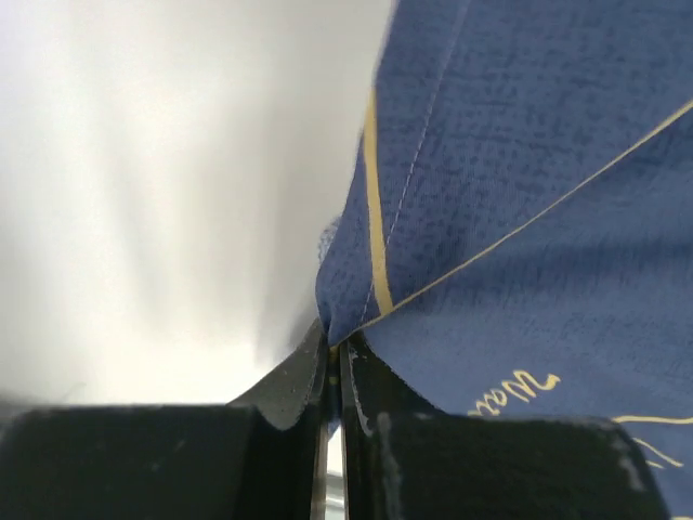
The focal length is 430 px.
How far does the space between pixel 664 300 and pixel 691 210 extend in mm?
43

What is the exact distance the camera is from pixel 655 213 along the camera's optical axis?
0.594ft

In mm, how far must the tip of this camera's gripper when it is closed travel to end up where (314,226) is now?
91

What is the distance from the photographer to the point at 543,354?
22.6 cm

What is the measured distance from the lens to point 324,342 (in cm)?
11.3

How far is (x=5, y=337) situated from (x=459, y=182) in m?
0.387

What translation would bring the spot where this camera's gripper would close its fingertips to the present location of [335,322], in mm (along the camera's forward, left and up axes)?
(-18, 0, 2)

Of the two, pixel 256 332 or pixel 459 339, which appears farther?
pixel 256 332

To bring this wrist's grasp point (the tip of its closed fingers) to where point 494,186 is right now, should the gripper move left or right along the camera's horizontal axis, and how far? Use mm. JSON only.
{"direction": "right", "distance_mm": 72}

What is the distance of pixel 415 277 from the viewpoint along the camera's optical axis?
22.1 centimetres

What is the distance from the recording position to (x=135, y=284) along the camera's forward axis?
0.284 meters

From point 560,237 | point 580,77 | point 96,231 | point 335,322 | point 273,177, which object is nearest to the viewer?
point 335,322

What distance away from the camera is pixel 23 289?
0.315 meters

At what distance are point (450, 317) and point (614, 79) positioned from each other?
13.0 cm

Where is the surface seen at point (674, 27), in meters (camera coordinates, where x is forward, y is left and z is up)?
(0.153, -0.119, 0.086)

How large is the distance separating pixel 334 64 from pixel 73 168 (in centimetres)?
17.3

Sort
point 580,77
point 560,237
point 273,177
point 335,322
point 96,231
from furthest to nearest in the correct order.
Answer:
point 96,231, point 273,177, point 560,237, point 580,77, point 335,322

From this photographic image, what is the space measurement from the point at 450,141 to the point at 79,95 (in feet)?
0.651

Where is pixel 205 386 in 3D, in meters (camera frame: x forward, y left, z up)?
(0.319, 0.106, -0.092)

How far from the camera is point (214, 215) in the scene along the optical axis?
0.242 m

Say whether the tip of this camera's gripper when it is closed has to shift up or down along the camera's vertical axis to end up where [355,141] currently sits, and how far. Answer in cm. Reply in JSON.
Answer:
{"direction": "up", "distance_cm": 7.9}

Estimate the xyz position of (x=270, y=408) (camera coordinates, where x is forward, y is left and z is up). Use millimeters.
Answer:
(71, 13, -24)

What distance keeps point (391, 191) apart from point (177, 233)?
0.135 m

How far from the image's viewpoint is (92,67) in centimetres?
21.8

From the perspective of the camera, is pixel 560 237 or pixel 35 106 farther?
pixel 35 106

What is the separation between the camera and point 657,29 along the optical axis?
15.5cm

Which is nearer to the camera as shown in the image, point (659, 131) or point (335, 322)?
point (335, 322)
